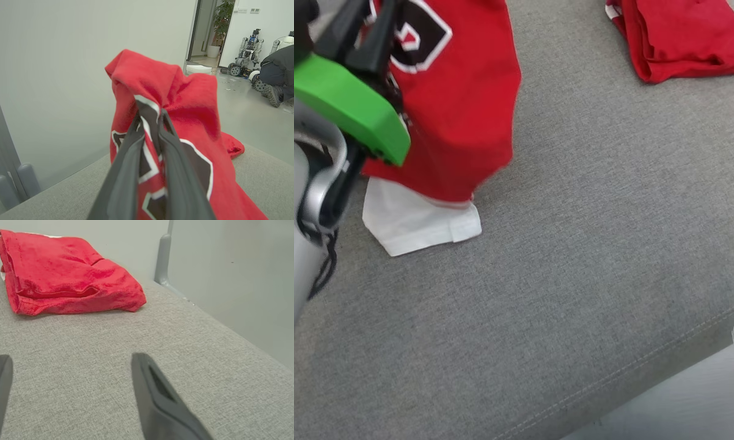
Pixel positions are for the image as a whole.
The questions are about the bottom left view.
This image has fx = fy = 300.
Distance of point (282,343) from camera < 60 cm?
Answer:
no
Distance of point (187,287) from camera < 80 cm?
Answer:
no
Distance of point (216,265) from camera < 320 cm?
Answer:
yes
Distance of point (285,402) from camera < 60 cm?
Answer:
yes
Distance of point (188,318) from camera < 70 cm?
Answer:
yes
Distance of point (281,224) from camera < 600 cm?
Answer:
yes
